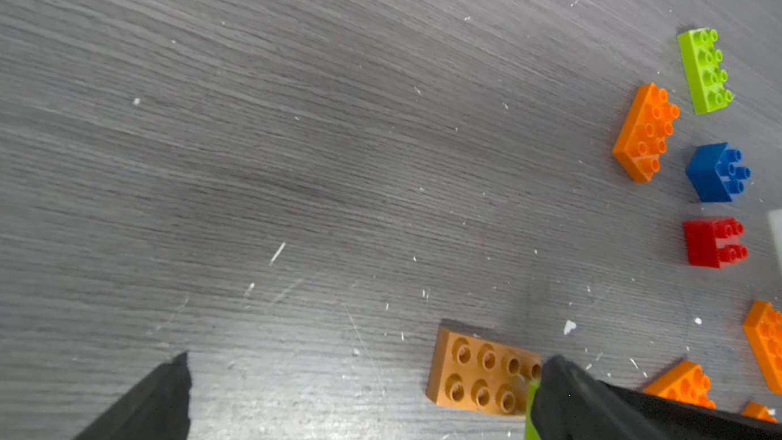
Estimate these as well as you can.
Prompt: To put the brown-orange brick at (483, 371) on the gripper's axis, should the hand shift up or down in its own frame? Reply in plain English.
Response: In the gripper frame, pointing straight at the brown-orange brick at (483, 371) requires the gripper to move down.

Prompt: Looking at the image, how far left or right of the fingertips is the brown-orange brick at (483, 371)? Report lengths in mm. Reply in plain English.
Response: Centering the tool tip on the brown-orange brick at (483, 371) calls for a sideways translation of 64 millimeters to the right.

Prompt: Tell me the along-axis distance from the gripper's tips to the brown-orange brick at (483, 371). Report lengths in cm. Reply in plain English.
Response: The approach depth from the fingertips to the brown-orange brick at (483, 371) is about 7 centimeters.

